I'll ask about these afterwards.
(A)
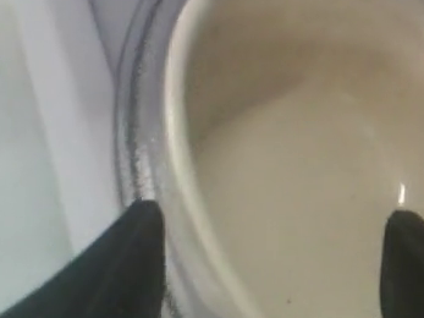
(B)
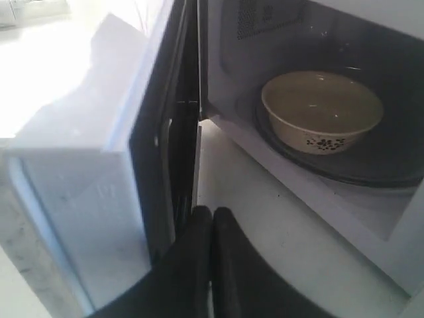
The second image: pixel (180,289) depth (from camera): 6.8cm
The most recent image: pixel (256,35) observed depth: 45.0cm
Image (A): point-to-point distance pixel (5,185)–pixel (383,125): 13.0cm
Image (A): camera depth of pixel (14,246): 20.6cm
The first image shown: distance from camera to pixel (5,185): 21.3cm
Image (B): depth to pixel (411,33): 16.5cm
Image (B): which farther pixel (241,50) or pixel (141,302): pixel (241,50)
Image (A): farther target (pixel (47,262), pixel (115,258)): pixel (47,262)
